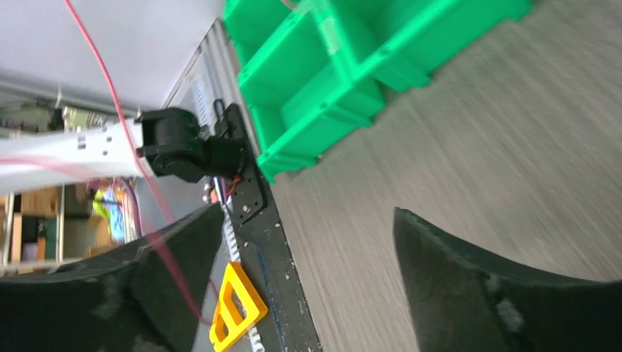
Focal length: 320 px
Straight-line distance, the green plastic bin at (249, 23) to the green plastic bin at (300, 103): 6 inches.
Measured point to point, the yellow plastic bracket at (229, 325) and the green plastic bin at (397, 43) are 17 inches apart.
